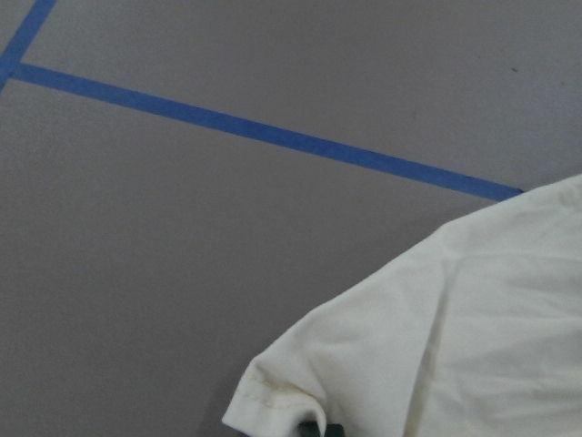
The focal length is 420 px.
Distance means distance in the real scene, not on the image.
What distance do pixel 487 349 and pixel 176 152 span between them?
172 millimetres

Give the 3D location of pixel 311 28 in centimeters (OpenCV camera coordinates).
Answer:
(1.2, -11.2, 24.6)

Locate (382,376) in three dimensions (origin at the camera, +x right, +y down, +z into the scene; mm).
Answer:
(38, 66, 179)

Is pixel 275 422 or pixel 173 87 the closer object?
pixel 275 422

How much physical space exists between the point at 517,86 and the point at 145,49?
0.22 meters

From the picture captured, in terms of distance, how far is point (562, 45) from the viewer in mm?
272

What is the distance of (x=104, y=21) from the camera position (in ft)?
0.75

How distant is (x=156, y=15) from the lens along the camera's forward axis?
0.766 ft

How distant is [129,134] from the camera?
21.0 cm

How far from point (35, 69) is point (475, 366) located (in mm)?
254

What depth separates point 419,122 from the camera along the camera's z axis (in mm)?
237

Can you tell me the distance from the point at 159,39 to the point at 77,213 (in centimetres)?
10.4

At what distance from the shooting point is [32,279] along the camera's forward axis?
0.602ft

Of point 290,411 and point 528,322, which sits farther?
point 528,322

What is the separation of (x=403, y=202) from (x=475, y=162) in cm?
5.1

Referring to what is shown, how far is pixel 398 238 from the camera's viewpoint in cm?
21.3

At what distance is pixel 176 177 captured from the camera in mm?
207

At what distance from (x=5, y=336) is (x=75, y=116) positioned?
0.346 ft

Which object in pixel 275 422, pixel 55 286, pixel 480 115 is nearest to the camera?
pixel 275 422

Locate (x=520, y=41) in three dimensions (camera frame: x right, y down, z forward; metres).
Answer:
(0.146, -0.114, 0.268)

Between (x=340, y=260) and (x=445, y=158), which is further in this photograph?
(x=445, y=158)

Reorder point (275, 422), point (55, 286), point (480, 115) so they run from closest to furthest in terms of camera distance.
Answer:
1. point (275, 422)
2. point (55, 286)
3. point (480, 115)

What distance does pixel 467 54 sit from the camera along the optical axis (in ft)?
0.85
